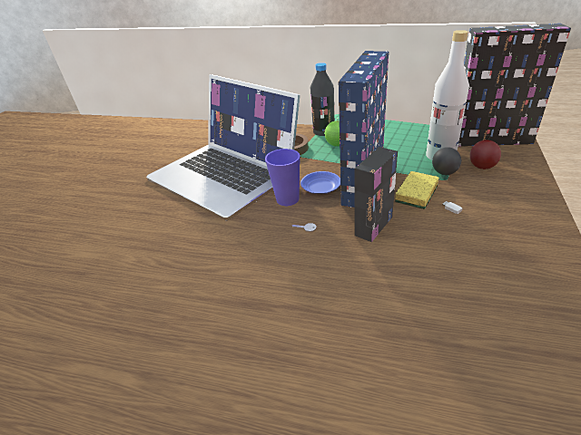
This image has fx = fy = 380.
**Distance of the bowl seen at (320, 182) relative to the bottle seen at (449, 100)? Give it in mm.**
355 mm

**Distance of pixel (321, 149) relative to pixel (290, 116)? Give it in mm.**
195 mm

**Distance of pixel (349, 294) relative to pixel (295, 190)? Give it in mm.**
296 mm

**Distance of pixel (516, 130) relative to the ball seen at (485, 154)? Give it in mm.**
186 mm

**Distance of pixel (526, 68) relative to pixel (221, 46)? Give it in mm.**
1076 mm

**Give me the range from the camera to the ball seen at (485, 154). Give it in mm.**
868 mm

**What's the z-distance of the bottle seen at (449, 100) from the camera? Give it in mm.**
858 mm

